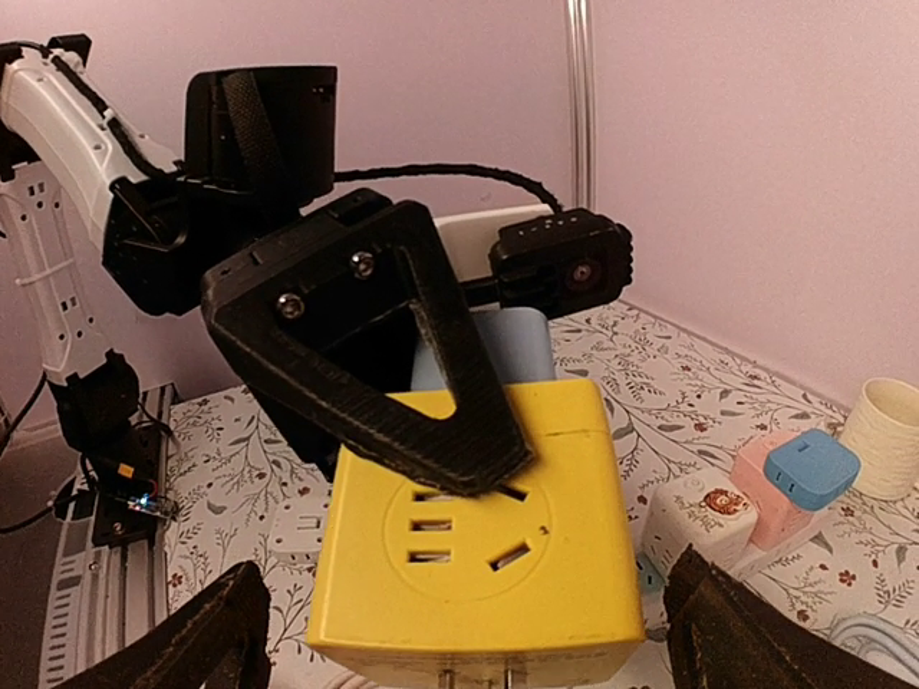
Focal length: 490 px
Which of the white power strip or the blue plug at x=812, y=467 would a right-to-left scan of the image pass over first?
the blue plug
Where should a robot be, right or left of the blue plug, to pull it away from the side edge of the picture it's nearest?
left
From the camera's point of view, which way should the gripper move to get away from the white power strip, left or right?
right
